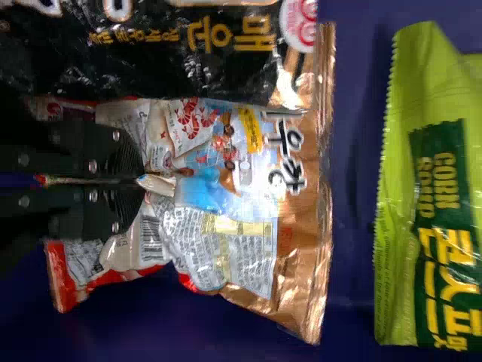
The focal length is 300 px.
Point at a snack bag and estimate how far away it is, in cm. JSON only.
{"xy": [427, 262], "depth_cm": 13.8}
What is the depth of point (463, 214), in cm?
12.3
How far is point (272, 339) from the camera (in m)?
0.18
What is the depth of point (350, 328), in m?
0.18
